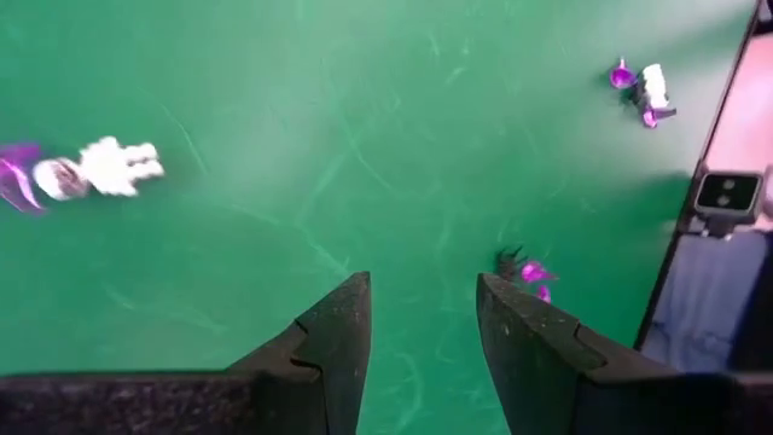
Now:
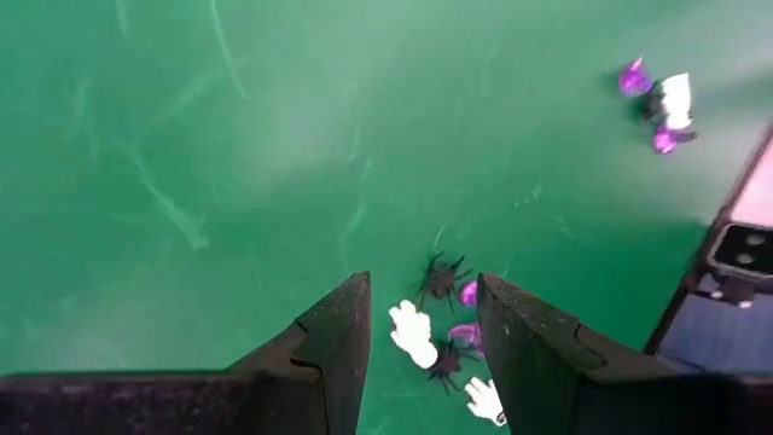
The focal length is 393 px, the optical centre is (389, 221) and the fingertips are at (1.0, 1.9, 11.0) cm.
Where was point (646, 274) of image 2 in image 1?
[648, 227]
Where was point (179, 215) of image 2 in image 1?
[333, 263]
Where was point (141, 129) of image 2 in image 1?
[303, 206]
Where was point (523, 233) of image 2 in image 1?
[558, 218]
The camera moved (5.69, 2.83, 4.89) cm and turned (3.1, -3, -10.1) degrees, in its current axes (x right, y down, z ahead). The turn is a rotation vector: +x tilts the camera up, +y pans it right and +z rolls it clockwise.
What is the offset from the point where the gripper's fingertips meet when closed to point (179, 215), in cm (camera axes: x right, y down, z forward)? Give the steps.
Same point in image 1: (333, 263)
Lens distortion: small
Without the rotation = (333, 263) rotated by (-3.1, 3, 10.1) degrees = (345, 275)
Parallax in x = 345 - 179 = 166 px
Pixels from centre = 345 - 389 = -44 px
Depth = (focal length * move right - pixels from centre * move ahead) / parallax = (393 * 5.69 - (-44) * 4.89) / 166 = (2236.17 - (-215.16)) / 166 = 2451.33 / 166 = 14.8 cm
Right of the camera = (x - centre x) * depth / focal length = (179 - 389) * 14.8 / 393 = -7.9 cm
Down from the camera = (y - centre y) * depth / focal length = (215 - 221) * 14.8 / 393 = -0.2 cm
Offset = (right, down, depth) - fingertips = (-7.9, -0.2, 14.8) - (1.0, 1.9, 11.0) = (-8.9, -2.1, 3.8) cm
Between the fingers? no
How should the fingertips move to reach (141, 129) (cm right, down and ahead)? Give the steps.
Same point in image 1: (303, 206)
Lens distortion: small
Without the rotation = (303, 206) rotated by (-3.1, 3, 10.1) degrees = (326, 214)
Parallax in x = 326 - 141 = 185 px
Pixels from centre = 326 - 389 = -63 px
Depth = (focal length * move right - pixels from centre * move ahead) / parallax = (393 * 5.69 - (-63) * 4.89) / 185 = (2236.17 - (-308.07)) / 185 = 2544.24 / 185 = 13.8 cm
Right of the camera = (x - centre x) * depth / focal length = (141 - 389) * 13.8 / 393 = -8.7 cm
Down from the camera = (y - centre y) * depth / focal length = (129 - 221) * 13.8 / 393 = -3.2 cm
Offset = (right, down, depth) - fingertips = (-8.7, -3.2, 13.8) - (1.0, 1.9, 11.0) = (-9.7, -5.1, 2.8) cm
Between the fingers? no
